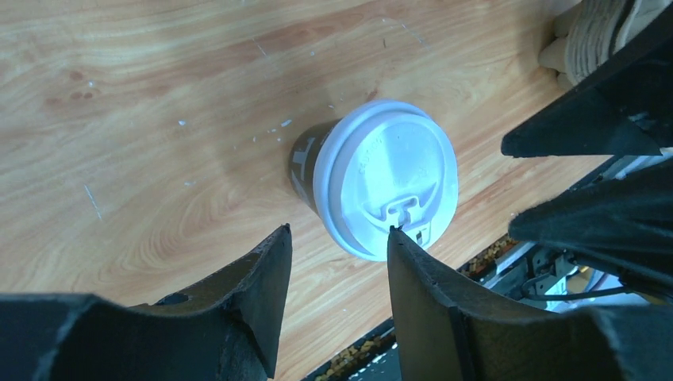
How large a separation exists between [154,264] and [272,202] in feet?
0.295

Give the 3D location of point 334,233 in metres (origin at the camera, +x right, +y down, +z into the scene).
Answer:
(-0.004, 0.021, 0.181)

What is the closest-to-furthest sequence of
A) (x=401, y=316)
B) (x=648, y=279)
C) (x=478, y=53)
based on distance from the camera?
(x=401, y=316)
(x=648, y=279)
(x=478, y=53)

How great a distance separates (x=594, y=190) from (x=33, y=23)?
0.897 ft

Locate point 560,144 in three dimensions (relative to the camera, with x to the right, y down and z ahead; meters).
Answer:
(0.107, -0.025, 0.168)

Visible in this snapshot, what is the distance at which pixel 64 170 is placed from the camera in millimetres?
196

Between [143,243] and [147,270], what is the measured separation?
0.063 ft

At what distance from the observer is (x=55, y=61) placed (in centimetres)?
18.5

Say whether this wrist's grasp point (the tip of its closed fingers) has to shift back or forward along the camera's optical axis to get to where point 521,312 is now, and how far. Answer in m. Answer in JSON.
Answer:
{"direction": "back", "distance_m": 0.085}

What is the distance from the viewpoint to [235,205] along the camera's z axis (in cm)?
24.7

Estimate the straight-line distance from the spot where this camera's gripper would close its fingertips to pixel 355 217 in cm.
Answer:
2.8

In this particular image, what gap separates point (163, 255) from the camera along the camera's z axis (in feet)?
0.756

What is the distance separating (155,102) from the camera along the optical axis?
21.1cm

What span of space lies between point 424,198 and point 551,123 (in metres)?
0.072

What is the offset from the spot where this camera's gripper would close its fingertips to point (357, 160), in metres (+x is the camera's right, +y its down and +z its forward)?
(0.009, -0.033, 0.016)

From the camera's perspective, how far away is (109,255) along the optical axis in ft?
0.707

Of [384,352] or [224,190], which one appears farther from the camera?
[384,352]

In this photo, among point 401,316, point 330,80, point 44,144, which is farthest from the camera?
point 330,80

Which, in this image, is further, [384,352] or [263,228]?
[384,352]

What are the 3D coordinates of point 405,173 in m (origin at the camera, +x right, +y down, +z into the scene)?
(0.034, -0.011, 0.184)

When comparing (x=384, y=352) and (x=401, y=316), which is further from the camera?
(x=384, y=352)

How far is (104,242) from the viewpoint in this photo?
21.3 cm

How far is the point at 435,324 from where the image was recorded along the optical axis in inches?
2.93

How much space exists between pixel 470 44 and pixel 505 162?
13.2cm

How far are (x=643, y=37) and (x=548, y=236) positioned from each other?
0.088 meters

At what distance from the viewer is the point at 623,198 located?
112 mm

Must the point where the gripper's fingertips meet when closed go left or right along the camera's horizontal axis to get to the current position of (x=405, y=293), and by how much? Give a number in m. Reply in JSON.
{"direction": "right", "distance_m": 0.021}
